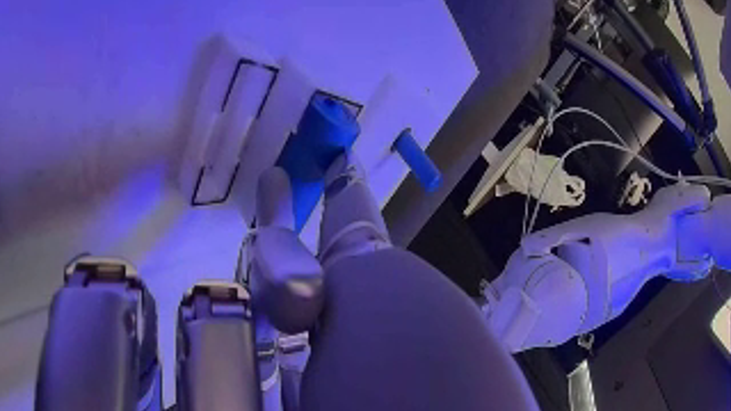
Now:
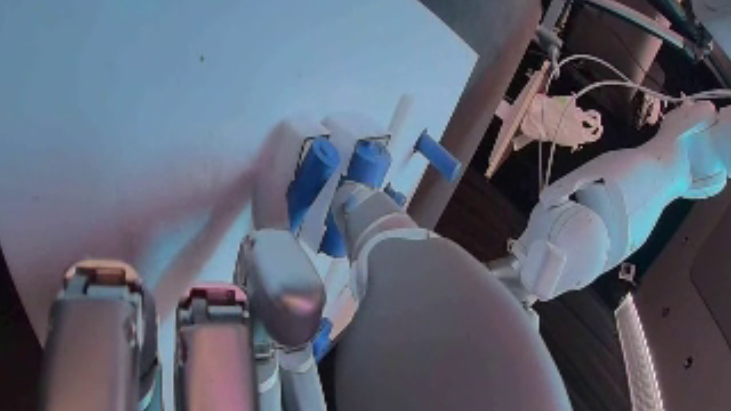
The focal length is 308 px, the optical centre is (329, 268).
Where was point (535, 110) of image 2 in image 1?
[523, 162]
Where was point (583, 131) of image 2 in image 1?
[566, 194]
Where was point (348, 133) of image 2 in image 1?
[305, 81]
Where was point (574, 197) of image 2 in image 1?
[556, 251]
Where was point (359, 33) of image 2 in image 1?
out of view
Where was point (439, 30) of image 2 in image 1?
[442, 17]
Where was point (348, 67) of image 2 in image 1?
[323, 3]
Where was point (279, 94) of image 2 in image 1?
out of view
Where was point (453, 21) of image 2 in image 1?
[459, 16]
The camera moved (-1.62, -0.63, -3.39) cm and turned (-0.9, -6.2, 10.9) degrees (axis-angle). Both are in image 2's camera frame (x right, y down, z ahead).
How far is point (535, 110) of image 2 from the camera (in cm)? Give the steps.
Same point in image 1: (523, 162)
Lens distortion: too large to triangulate
Estimated depth ≈ 126.8 cm
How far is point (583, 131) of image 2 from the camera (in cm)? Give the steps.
Same point in image 1: (566, 194)
Lens distortion: too large to triangulate
Estimated depth ≈ 120.6 cm
